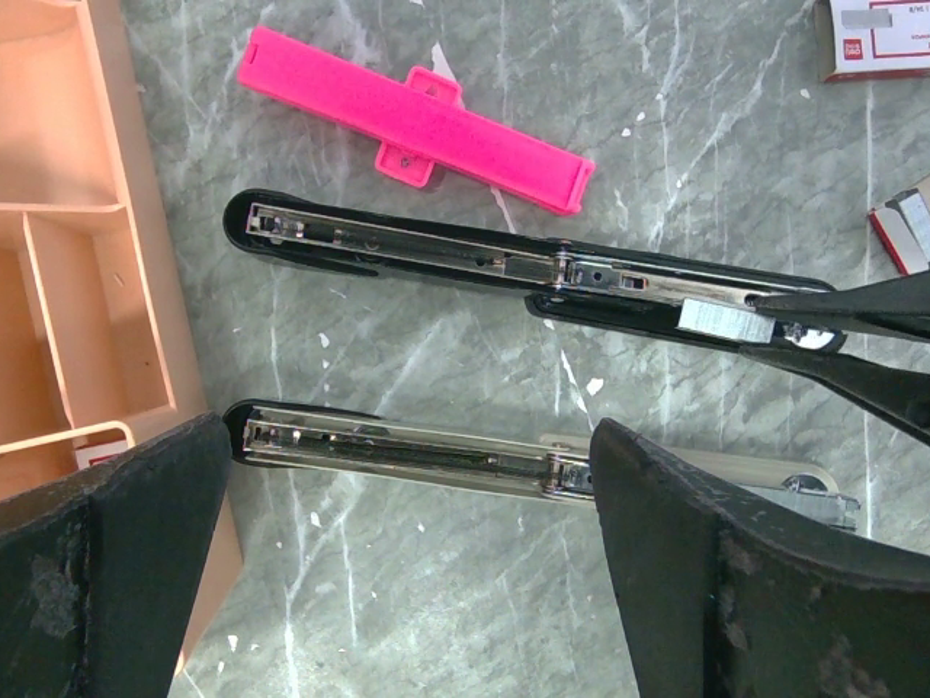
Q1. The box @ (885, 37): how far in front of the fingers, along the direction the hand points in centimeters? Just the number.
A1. 22.5

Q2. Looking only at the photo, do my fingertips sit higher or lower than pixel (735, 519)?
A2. higher

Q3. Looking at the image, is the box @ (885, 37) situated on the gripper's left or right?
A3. right

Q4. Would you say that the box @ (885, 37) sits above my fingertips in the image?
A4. yes

